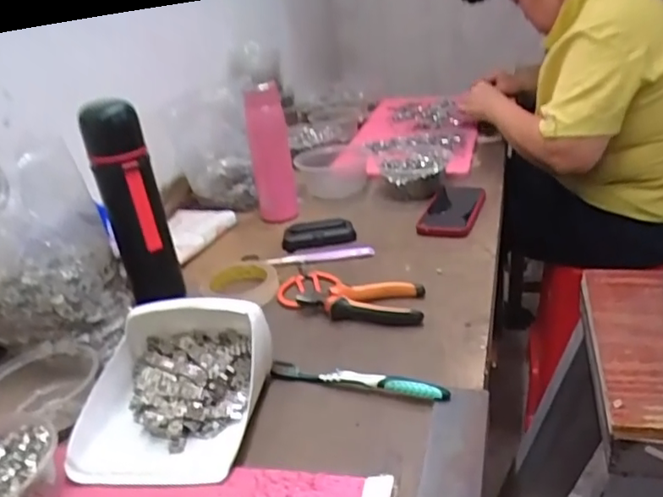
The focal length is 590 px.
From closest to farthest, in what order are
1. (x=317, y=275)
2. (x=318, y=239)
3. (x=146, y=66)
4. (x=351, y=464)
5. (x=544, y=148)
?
(x=351, y=464) < (x=317, y=275) < (x=318, y=239) < (x=544, y=148) < (x=146, y=66)

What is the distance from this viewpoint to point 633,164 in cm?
106.6

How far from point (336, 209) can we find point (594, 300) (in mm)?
454

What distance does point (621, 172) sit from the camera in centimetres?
107.5

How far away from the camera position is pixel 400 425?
530 mm

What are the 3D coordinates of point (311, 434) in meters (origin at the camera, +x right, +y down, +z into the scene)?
(-0.018, 0.170, 0.542)

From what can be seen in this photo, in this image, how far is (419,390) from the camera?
0.547m

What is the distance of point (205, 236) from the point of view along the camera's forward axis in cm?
93.1

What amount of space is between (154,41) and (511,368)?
129.0 cm

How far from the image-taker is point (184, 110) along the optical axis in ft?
3.318

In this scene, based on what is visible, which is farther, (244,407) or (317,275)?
(317,275)

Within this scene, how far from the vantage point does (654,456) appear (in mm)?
543

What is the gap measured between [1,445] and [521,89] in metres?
1.364

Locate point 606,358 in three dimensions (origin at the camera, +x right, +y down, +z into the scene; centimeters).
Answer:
(29.8, 12.0, 62.0)

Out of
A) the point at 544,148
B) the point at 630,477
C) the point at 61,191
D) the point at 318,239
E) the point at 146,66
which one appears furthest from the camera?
the point at 146,66

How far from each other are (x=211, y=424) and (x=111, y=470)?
88 mm

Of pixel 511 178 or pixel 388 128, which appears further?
pixel 388 128

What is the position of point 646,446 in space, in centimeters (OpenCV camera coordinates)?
(29.9, 18.8, 54.0)

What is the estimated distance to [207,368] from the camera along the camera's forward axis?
0.577 metres

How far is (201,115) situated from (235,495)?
72.2 cm

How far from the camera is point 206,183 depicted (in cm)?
103.1

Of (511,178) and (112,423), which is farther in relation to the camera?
(511,178)

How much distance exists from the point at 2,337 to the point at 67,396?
0.336 feet
